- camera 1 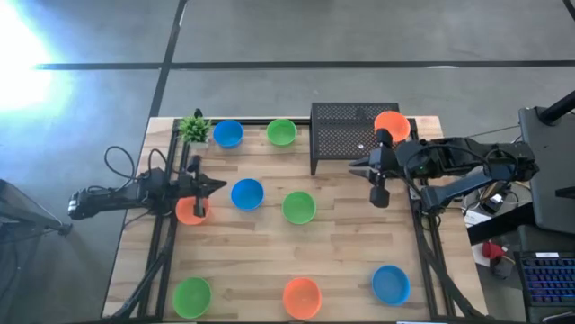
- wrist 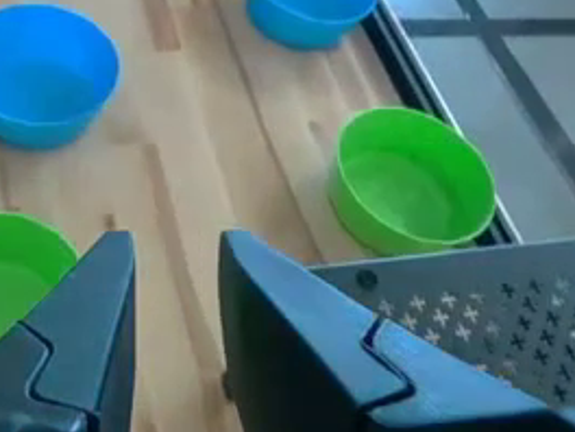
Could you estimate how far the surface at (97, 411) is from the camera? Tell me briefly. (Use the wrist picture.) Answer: 6.0 centimeters from the camera.
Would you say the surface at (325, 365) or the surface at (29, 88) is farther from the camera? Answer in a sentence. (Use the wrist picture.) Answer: The farther one is the surface at (29, 88).
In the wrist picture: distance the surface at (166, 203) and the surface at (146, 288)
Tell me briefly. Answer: Looks like 7.0 centimeters.
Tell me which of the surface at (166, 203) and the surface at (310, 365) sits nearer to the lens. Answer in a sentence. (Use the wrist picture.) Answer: The surface at (310, 365) is the nearer one.
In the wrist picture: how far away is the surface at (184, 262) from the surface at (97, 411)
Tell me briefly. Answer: approx 43.3 centimeters
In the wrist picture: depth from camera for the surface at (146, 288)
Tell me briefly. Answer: 47.0 centimeters from the camera.
